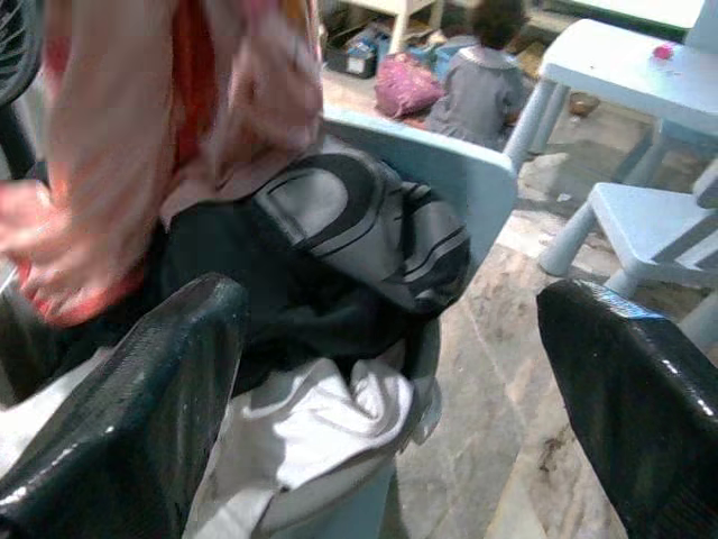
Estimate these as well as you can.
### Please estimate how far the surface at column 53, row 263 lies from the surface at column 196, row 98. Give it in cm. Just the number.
11.4

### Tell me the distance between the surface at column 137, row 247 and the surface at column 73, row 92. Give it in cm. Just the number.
8.4

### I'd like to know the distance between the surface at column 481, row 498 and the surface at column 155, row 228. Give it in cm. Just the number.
81.4

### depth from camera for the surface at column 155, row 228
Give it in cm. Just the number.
25.0

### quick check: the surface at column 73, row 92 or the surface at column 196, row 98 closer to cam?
surface at column 73, row 92

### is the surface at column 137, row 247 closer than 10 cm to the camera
nope

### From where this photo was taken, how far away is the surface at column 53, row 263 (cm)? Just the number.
23.0

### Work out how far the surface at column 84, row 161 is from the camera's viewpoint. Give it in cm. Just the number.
21.3

